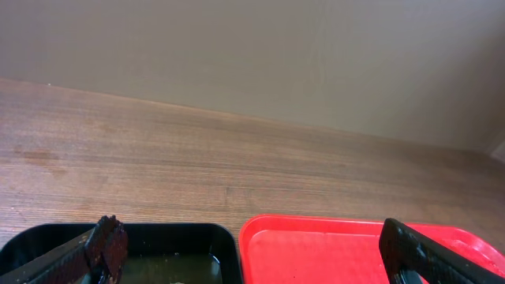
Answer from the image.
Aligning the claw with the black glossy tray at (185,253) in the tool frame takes 71 mm to the left and 152 mm down.
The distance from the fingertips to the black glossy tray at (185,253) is 206 mm.
